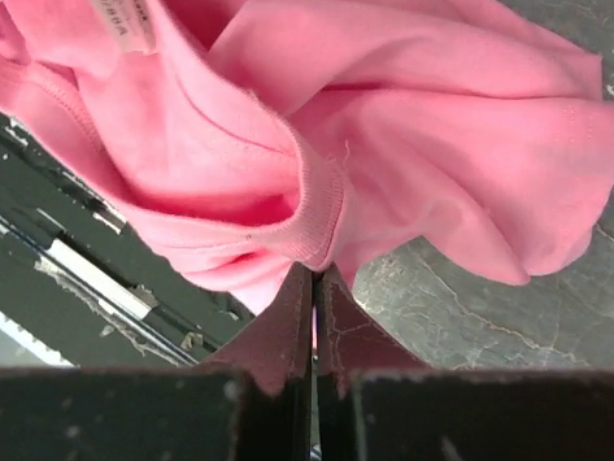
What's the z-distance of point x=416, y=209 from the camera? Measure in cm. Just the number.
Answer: 19.8
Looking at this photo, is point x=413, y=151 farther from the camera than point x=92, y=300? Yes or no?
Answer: No.
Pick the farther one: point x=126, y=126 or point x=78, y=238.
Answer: point x=78, y=238
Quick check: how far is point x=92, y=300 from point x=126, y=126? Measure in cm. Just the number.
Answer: 16.5
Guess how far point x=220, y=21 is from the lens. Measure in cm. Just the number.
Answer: 19.1
